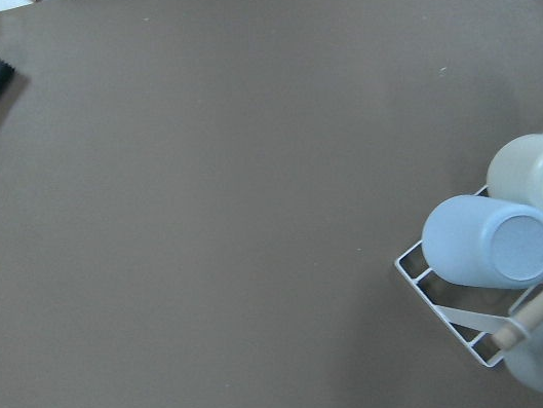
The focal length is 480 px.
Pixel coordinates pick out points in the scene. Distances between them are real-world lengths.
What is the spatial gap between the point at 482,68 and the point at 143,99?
0.36 meters

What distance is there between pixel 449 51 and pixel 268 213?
0.842ft

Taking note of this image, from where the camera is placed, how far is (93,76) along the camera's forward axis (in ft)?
1.73

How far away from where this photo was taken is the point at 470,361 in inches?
18.04

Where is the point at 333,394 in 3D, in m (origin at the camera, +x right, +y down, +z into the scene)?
(0.059, 0.183, 0.460)

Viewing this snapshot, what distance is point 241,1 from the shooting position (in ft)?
1.74

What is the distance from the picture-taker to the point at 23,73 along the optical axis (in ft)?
1.75

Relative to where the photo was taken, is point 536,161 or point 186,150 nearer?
point 536,161

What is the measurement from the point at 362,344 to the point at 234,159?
22.7 centimetres

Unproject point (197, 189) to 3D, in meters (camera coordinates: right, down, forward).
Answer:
(-0.078, -0.015, 0.500)

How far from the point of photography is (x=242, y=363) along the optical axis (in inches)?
18.45

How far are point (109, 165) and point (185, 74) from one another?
129 mm

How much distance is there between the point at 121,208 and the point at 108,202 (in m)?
0.02

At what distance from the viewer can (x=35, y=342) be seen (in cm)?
48.3

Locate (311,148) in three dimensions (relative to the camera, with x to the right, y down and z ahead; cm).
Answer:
(4.2, -5.8, 50.1)

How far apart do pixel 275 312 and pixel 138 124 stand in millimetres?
247

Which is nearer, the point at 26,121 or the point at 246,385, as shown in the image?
the point at 246,385

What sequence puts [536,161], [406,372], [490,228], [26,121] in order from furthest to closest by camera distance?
[26,121], [406,372], [536,161], [490,228]

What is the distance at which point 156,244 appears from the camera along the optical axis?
0.49 meters

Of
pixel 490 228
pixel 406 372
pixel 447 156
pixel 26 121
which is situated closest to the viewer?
pixel 490 228

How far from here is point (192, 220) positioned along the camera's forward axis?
49.5 centimetres

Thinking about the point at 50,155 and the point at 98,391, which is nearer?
the point at 98,391

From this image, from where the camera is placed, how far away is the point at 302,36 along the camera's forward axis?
52.1 centimetres
